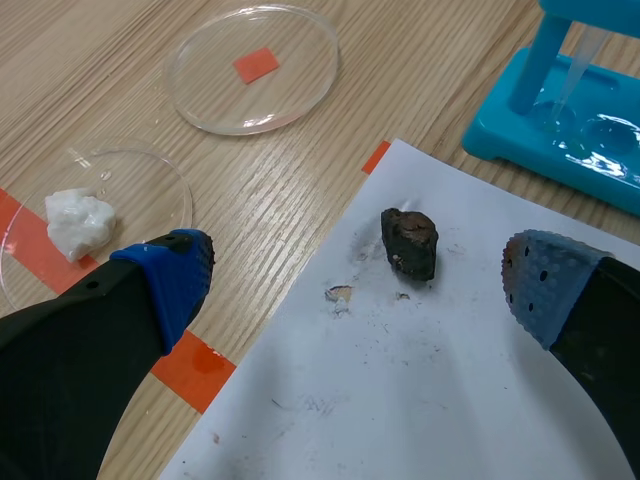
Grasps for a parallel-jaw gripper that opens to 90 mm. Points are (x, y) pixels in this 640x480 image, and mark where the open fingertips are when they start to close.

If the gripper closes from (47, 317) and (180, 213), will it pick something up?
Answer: No

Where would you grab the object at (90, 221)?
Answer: [[40, 271], [124, 183]]

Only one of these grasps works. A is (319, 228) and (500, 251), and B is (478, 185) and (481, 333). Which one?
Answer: A

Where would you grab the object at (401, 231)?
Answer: [[347, 242], [465, 260]]

